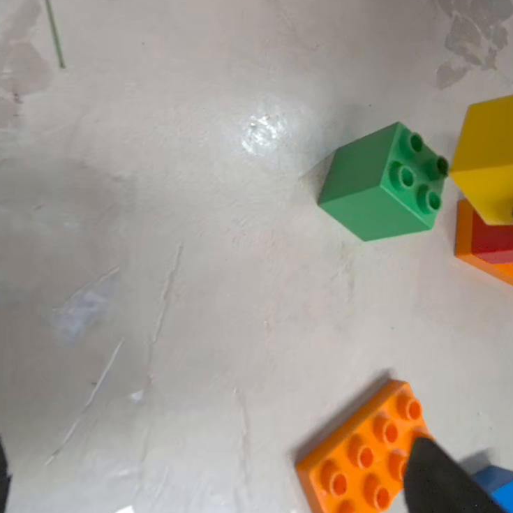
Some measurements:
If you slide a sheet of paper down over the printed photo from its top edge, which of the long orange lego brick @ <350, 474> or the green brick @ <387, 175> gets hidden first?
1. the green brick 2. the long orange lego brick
1. the green brick
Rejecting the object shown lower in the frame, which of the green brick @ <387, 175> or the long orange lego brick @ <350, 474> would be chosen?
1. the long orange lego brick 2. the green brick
2. the green brick
